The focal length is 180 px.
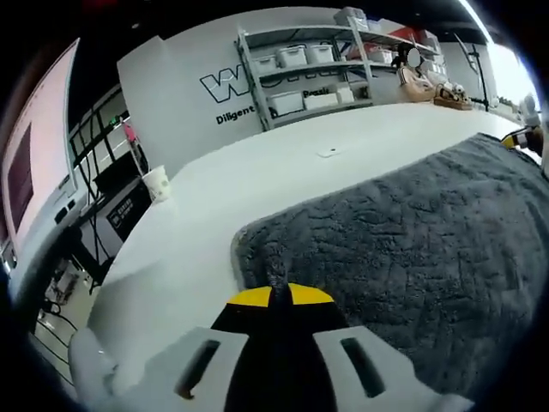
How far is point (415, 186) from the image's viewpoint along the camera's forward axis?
0.162 meters

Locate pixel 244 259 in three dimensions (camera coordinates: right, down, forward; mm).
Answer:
(-30, 47, 154)

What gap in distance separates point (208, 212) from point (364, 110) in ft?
3.032

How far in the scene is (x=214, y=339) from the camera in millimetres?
59

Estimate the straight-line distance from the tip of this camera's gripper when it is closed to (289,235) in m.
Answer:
0.049

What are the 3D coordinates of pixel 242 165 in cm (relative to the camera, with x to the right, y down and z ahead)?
(-8.8, -10.1, 43.4)

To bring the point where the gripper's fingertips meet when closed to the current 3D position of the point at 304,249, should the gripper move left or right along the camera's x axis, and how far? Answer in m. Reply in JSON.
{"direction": "right", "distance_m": 0.025}

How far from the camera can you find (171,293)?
143 mm

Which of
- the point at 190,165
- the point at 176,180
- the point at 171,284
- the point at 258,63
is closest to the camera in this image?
the point at 171,284

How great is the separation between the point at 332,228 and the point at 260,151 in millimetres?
398

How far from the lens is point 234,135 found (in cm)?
234.3

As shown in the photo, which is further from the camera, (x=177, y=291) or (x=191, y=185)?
(x=191, y=185)

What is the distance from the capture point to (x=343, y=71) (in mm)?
2179

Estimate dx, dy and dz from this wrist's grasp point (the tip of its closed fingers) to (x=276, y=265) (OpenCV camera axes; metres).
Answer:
(0.001, -0.003, 0.015)

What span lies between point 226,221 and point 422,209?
0.227 metres

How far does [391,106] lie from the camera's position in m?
0.790

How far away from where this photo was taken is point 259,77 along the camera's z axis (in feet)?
5.288

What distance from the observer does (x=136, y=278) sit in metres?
0.173

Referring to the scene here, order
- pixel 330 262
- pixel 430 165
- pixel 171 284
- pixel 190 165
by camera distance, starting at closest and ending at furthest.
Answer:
pixel 330 262 → pixel 171 284 → pixel 430 165 → pixel 190 165

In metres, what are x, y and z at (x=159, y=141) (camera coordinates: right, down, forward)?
(-1.647, -0.898, 2.005)

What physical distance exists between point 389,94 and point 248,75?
1.756 m

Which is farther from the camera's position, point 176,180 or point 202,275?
point 176,180

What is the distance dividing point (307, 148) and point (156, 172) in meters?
0.383

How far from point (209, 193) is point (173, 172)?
2404 millimetres

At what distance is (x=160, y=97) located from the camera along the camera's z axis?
1.747 meters

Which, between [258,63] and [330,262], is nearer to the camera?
[330,262]

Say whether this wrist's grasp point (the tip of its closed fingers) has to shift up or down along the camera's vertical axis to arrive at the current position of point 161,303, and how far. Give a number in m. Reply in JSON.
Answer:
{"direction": "down", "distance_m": 0.046}
